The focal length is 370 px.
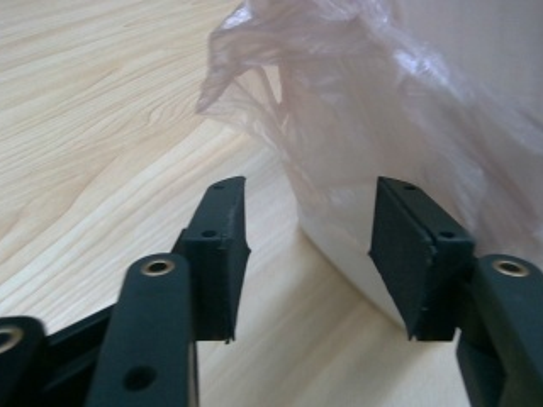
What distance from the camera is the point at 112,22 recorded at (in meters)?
0.354

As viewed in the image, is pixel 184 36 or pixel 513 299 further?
pixel 184 36

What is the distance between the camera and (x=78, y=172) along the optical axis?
0.228 m

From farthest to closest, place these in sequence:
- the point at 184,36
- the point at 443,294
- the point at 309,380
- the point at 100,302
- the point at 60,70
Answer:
1. the point at 184,36
2. the point at 60,70
3. the point at 100,302
4. the point at 309,380
5. the point at 443,294

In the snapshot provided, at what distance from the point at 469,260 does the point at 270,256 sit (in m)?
0.123

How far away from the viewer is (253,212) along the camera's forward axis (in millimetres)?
209

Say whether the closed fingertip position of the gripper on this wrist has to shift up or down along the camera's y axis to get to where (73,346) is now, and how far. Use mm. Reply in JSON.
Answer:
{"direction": "down", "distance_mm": 24}

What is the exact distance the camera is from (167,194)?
21.7 cm

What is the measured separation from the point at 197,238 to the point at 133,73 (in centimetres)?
26.3

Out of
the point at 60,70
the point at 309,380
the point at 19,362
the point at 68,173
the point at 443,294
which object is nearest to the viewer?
the point at 19,362

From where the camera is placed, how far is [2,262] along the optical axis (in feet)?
0.618

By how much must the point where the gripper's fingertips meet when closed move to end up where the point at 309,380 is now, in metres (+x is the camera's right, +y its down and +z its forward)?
(0.003, 0.072, 0.042)

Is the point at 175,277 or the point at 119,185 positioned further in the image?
the point at 119,185

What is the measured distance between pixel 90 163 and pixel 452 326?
222 millimetres

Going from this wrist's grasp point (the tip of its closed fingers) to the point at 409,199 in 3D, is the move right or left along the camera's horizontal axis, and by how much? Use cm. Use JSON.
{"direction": "right", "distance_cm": 2.3}

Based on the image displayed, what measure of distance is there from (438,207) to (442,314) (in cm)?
2.6

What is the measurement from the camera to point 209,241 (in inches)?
3.12

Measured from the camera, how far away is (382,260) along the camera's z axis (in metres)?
0.107

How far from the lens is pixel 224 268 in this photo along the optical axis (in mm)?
80

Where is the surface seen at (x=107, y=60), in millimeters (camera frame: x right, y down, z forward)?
(-137, -120, 311)

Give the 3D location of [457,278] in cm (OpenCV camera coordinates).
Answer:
(4.0, 1.6, 7.8)

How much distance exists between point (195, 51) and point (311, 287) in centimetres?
23.9

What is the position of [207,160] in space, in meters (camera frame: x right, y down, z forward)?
(-0.040, -0.027, 0.235)

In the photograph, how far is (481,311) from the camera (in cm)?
6.8

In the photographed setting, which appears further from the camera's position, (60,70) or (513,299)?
(60,70)

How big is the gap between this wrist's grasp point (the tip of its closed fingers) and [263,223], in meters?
0.095

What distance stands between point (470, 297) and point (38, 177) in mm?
239
